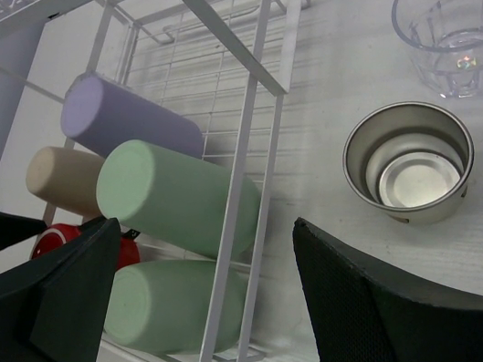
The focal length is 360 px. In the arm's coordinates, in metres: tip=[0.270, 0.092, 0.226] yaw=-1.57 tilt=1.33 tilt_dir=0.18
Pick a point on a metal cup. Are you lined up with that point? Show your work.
Metal cup: pixel (408, 163)
Going straight down, the gripper lands at: (353, 267)
Offset right in the picture ≈ 0.059 m
Offset up in the picture ≈ 0.081 m
Picture right, in the arm's axes = (cos(yaw), sin(yaw)) = (cos(-1.57), sin(-1.57)) = (0.001, -1.000)
Picture up, in the arm's axes = (-sin(yaw), cos(yaw)) = (1.000, 0.001)
Move = offset right * picture right + offset up * picture up = 0.059 * (0.001, -1.000) + 0.081 * (1.000, 0.001) = (0.081, -0.059) m
Target = tip + move = (0.270, 0.092) + (0.081, -0.059) = (0.351, 0.033) m
Length of the move = sqrt(0.081^2 + (-0.059)^2) = 0.100 m
Lined up (within 0.02 m)? 0.100 >= 0.02, so no
